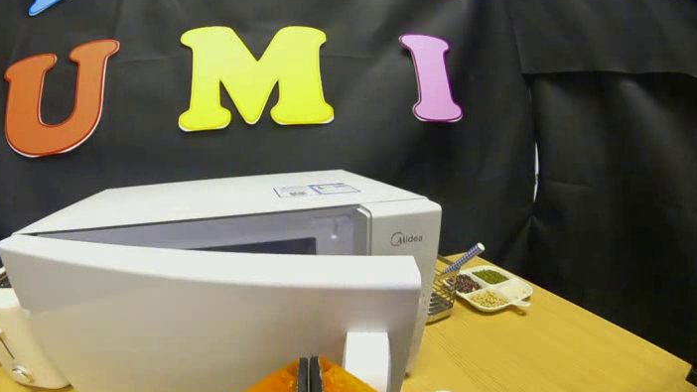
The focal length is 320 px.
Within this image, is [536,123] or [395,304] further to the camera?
[536,123]

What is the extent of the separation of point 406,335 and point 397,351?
0.042 ft

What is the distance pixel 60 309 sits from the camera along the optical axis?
130 mm

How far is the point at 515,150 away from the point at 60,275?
3.421 feet

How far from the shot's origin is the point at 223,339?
5.43 inches

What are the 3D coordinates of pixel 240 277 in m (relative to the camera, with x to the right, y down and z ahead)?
(-0.048, 0.041, 0.131)

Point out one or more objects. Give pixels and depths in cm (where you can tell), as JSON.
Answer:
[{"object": "white toaster", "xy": [2, 336]}, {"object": "wooden table", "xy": [578, 377]}, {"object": "white microwave", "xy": [239, 202], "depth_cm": 27.8}, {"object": "white handle", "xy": [366, 359], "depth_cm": 12.3}]

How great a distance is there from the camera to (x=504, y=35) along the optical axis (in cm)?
82.5

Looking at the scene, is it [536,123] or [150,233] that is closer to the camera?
[150,233]

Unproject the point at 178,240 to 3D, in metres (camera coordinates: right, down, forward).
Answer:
(-0.133, 0.038, 0.220)

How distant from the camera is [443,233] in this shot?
33.35 inches

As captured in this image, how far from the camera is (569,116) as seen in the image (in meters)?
0.749

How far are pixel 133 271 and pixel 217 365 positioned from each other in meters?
0.077

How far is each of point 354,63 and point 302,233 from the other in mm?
631

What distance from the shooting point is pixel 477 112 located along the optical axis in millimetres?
835

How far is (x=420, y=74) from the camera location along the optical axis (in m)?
0.781

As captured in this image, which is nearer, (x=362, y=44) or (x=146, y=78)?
(x=146, y=78)

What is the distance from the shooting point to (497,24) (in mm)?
814
